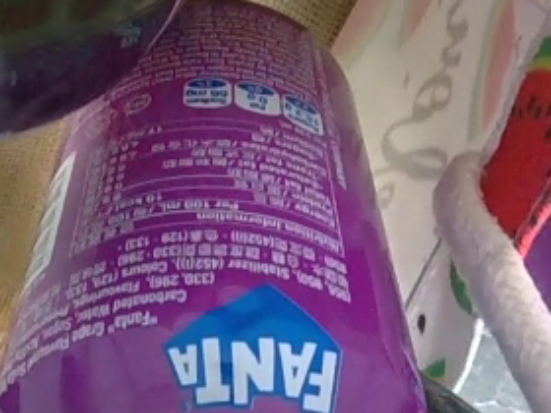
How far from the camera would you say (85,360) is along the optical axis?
9.3 cm

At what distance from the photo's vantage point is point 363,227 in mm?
121

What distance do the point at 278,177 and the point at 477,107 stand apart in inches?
3.01

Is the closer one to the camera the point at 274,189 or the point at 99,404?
the point at 99,404

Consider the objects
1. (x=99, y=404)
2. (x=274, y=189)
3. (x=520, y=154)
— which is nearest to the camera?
(x=99, y=404)

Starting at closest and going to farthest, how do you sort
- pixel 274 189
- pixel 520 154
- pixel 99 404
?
pixel 99 404 < pixel 274 189 < pixel 520 154

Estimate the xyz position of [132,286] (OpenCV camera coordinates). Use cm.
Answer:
(-1.9, 1.0, 9.8)

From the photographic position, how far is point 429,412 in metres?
0.12

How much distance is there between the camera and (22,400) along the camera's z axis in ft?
0.31

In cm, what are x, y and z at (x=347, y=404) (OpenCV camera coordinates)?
(0.9, 2.5, 9.4)

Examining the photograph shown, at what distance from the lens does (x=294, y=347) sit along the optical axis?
95 mm

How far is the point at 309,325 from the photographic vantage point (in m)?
0.10

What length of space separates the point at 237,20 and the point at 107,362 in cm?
7.8

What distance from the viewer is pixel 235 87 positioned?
5.09 inches

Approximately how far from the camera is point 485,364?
1.115ft

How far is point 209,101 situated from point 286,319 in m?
0.04

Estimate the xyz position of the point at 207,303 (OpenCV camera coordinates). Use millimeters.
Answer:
(-9, 12, 96)

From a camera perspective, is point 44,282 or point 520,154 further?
point 520,154

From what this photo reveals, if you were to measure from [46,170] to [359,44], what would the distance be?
0.12 meters

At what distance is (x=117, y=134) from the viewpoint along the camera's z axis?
0.12 meters

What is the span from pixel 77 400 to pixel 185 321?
0.02m

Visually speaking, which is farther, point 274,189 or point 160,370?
point 274,189
